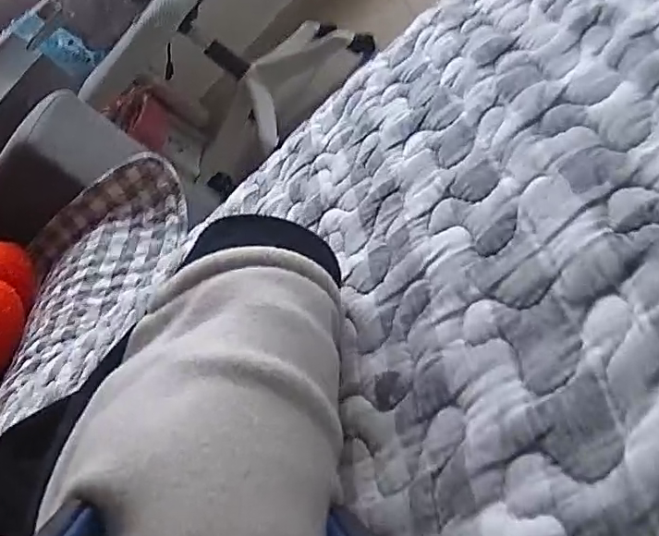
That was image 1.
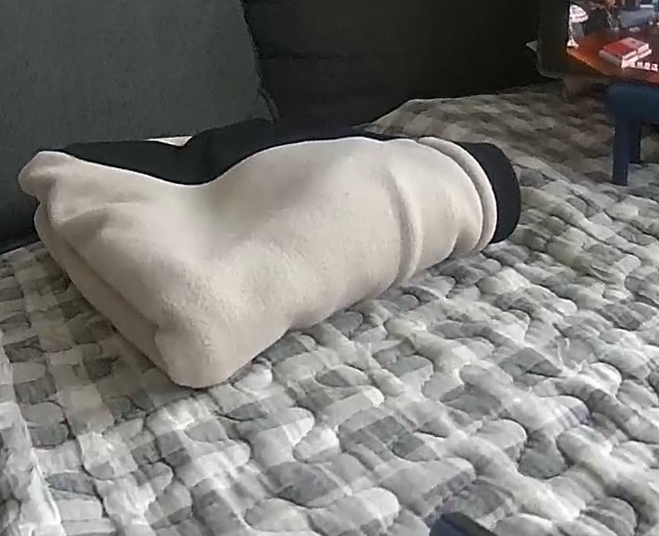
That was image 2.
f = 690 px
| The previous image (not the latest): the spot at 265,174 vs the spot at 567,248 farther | spot at 265,174 |
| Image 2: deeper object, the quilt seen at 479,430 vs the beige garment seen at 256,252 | beige garment |
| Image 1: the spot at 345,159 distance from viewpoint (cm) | 28.7 |
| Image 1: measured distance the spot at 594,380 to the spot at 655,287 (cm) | 2.4 |
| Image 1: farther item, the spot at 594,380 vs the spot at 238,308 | spot at 238,308 |
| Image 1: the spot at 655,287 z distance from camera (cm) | 13.3 |
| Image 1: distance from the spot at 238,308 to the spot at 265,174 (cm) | 20.5 |
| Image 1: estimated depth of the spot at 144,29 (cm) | 135.5 |
